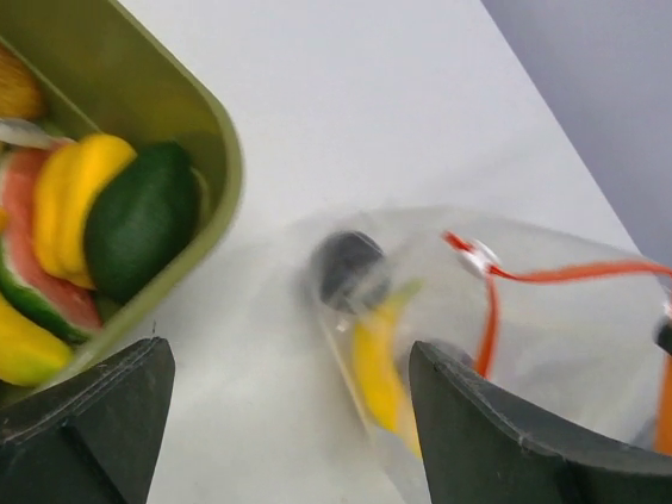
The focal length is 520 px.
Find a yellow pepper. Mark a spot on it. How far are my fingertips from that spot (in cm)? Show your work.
Where the fingertips would meet: at (288, 349), depth ≈ 14.9 cm
Yellow pepper: at (88, 161), depth ≈ 30.6 cm
Ahead = object depth - fingertip depth = 30.6 - 14.9 = 15.7 cm
Right of the fingertips ≈ -12.4 cm
Down from the fingertips ≈ -9.4 cm
Distance = sqrt(ahead^2 + right^2 + down^2) = sqrt(15.7^2 + (-12.4)^2 + (-9.4)^2) = 22.1 cm
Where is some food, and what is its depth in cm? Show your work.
Pixel: (144, 211)
Edge pixels: (88, 273), (190, 171)
Size in the image = sqrt((190 - 88)^2 + (273 - 171)^2) = 144 px
Actual size ≈ 8.1 cm
Depth = focal length * actual size / size in the image = 520 * 8.1 / 144 = 29.2 cm
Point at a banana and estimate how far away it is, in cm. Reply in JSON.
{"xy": [377, 375], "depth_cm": 41.0}
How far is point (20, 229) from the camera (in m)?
0.317
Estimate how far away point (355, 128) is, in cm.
53.8
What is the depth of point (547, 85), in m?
0.709
